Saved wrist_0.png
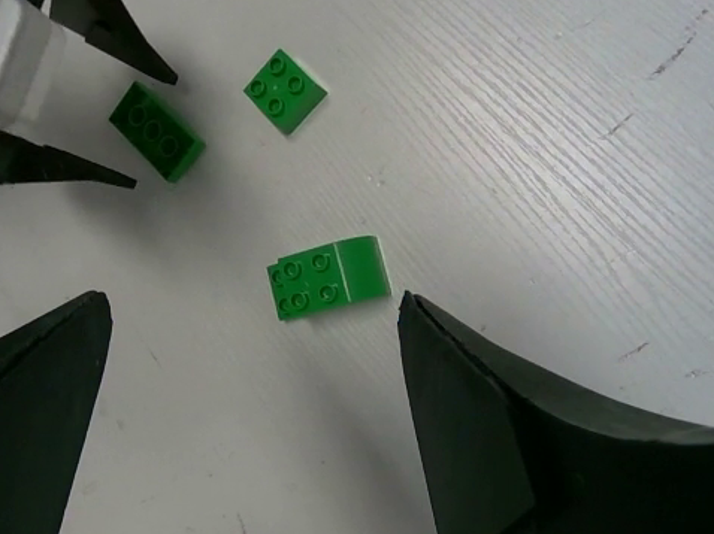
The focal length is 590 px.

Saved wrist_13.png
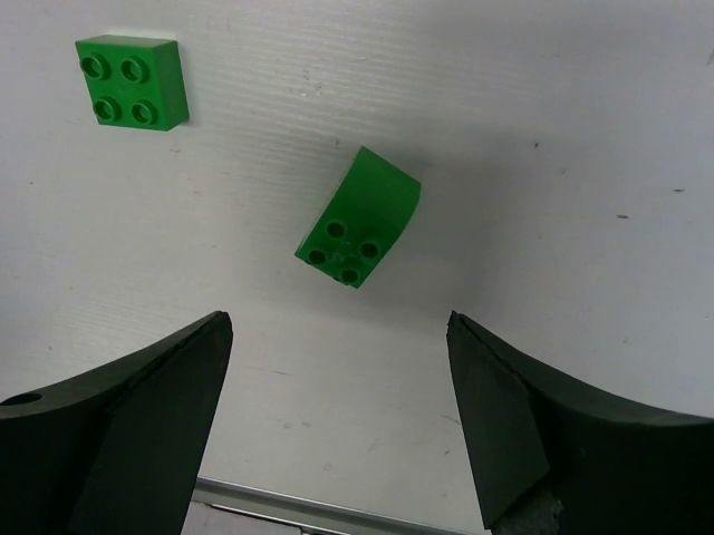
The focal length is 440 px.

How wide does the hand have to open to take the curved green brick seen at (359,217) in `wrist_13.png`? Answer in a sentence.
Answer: The curved green brick seen at (359,217) in `wrist_13.png` measures 1.2 inches across.
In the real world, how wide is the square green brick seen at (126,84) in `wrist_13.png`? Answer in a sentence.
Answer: Side to side, the width of the square green brick seen at (126,84) in `wrist_13.png` is about 1.5 inches.
